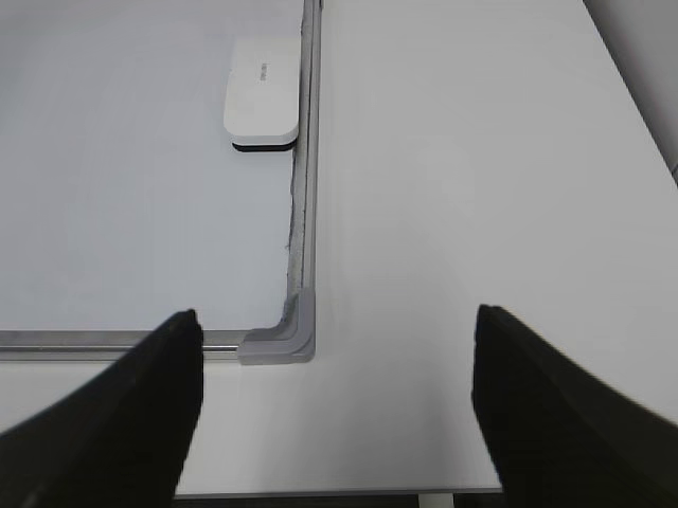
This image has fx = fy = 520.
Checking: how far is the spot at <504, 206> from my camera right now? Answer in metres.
0.408 metres
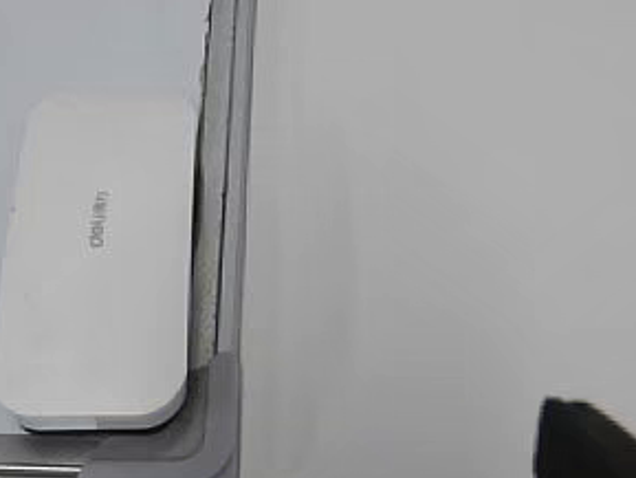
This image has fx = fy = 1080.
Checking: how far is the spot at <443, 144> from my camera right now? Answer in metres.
0.426 metres
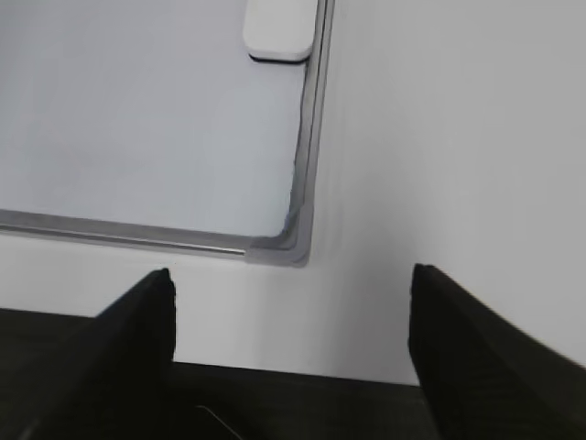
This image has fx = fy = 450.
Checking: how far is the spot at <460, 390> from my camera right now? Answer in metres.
0.092 metres
